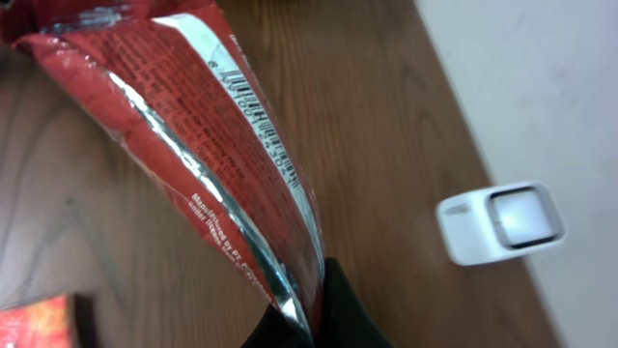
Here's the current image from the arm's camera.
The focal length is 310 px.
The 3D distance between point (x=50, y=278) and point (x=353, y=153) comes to 33.2 centimeters.
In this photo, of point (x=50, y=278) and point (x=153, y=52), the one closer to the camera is point (x=153, y=52).
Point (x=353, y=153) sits 41.3 centimeters from the camera.
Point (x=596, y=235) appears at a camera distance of 39.6 centimeters.
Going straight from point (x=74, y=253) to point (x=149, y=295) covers 6.9 centimeters.
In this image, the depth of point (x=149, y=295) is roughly 26.8 centimeters.
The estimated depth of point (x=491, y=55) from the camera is 49.3 centimeters.
